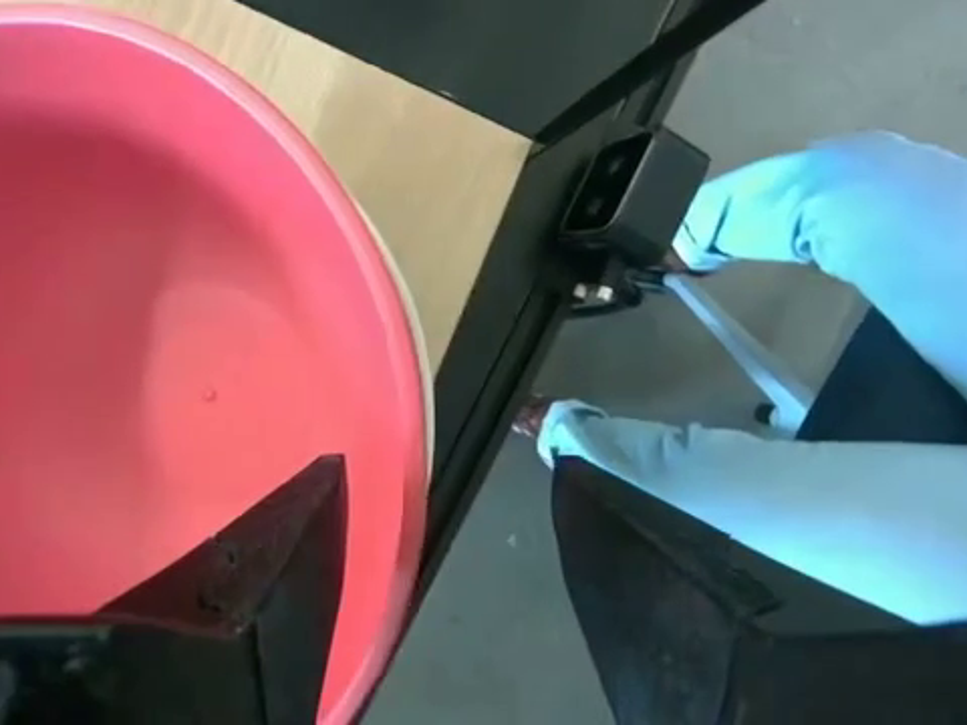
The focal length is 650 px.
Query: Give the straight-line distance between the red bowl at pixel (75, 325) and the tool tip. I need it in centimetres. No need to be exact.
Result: ~11 centimeters
